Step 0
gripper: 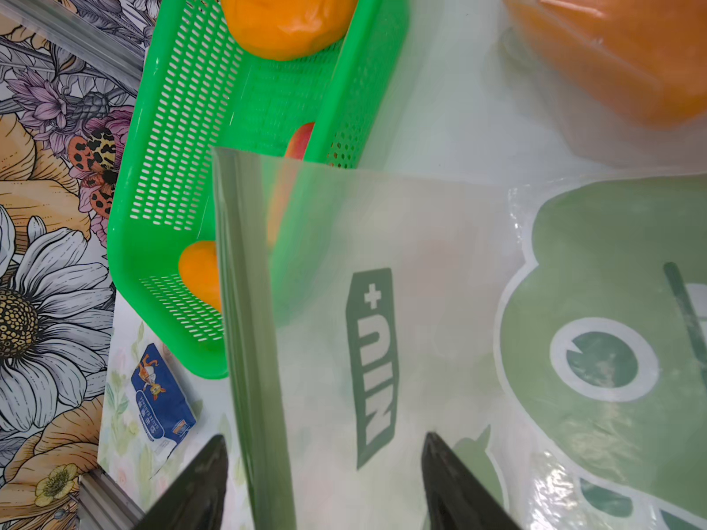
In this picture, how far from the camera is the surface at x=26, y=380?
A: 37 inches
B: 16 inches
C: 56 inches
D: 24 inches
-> B
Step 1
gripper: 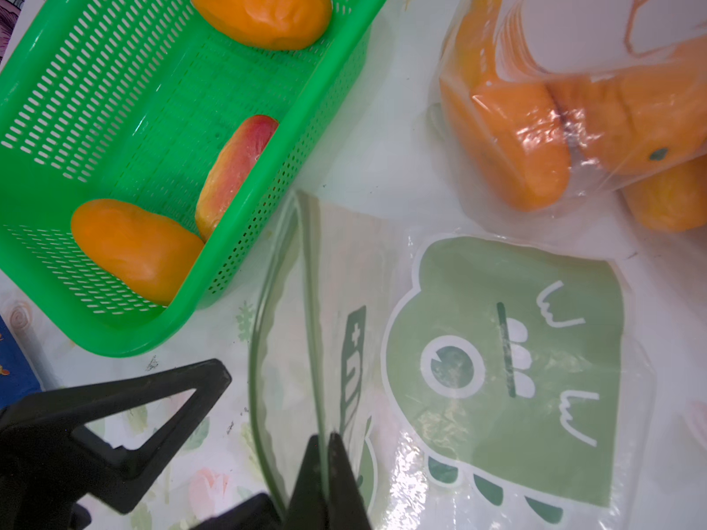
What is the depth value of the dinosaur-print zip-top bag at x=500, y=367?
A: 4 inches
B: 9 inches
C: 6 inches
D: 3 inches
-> B
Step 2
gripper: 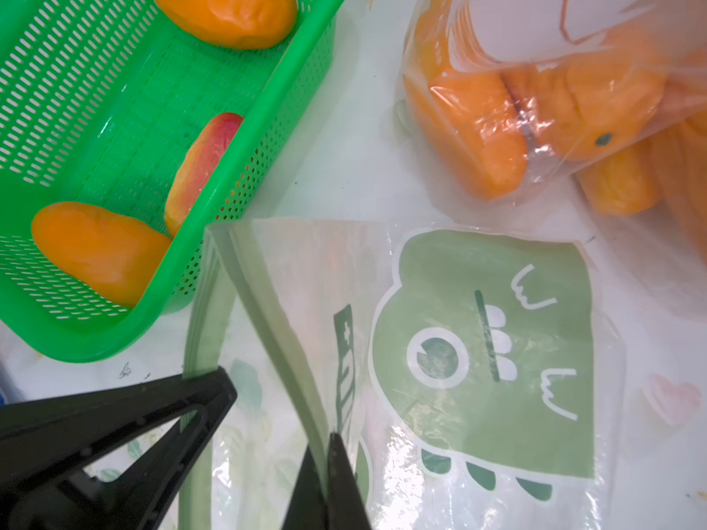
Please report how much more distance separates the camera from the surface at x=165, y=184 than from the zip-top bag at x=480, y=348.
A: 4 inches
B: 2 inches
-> B
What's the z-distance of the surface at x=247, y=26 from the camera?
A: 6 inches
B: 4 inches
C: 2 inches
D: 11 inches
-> D
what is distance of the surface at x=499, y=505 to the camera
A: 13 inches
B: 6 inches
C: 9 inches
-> C
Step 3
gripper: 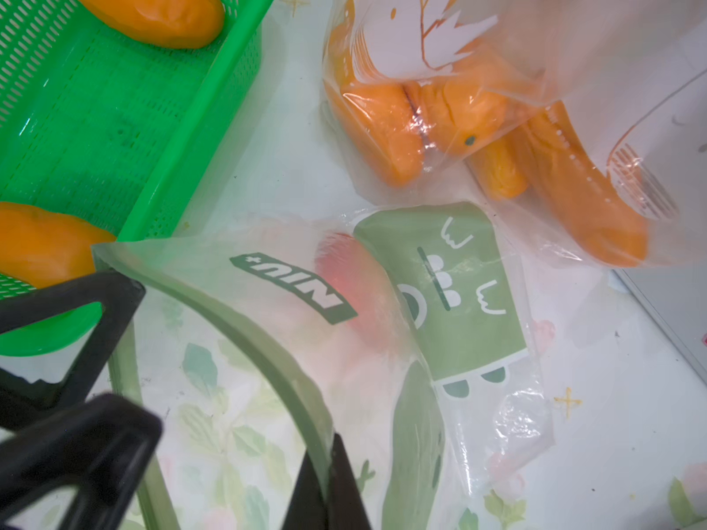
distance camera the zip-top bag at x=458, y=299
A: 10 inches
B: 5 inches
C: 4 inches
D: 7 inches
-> A
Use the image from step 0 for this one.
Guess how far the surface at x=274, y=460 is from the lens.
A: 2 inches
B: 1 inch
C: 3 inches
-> C
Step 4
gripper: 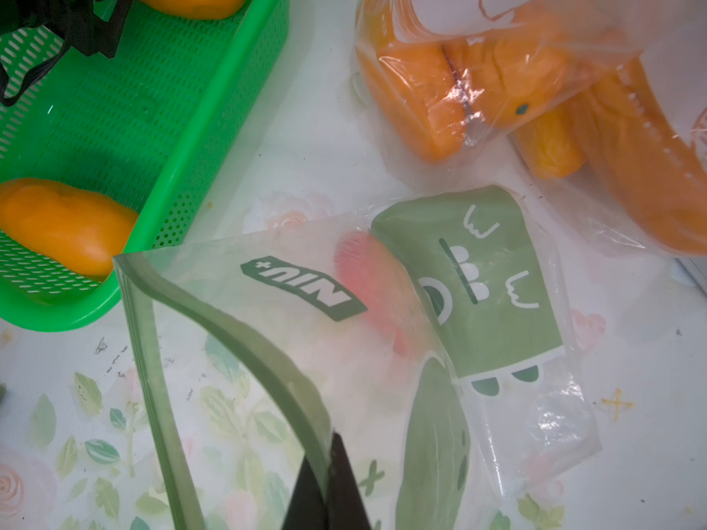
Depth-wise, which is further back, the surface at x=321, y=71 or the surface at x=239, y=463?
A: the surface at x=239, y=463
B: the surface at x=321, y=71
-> B
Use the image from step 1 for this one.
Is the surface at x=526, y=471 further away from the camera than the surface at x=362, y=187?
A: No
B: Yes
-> A
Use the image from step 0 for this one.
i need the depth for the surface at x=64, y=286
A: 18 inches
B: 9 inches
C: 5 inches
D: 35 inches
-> A
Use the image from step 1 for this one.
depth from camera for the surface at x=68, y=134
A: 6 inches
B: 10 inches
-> B
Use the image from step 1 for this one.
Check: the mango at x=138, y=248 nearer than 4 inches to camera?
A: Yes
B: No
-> B
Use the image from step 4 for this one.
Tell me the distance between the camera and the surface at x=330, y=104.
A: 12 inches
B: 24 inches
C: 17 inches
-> A
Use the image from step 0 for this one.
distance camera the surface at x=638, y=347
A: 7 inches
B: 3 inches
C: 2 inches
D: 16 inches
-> A
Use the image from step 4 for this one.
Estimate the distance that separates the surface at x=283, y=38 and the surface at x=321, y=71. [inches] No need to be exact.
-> 2 inches.
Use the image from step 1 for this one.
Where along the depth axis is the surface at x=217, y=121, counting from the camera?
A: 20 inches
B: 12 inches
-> B
